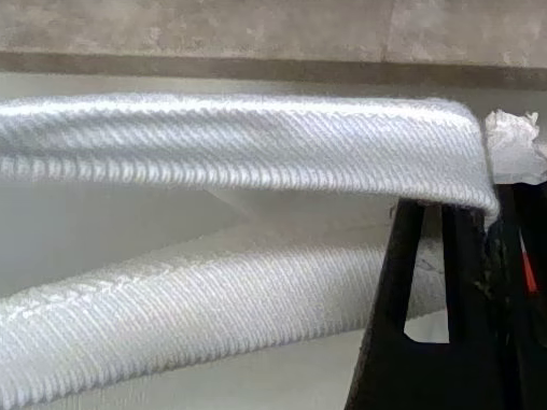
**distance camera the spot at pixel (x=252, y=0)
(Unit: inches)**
Around 29.9 inches.

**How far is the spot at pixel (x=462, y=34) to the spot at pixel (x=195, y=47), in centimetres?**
I'd say 28.2 centimetres.

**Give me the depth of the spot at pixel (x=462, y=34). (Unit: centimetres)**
Somewhere near 66.2 centimetres.

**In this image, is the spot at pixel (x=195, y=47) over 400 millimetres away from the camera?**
yep

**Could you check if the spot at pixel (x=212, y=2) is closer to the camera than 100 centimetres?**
yep

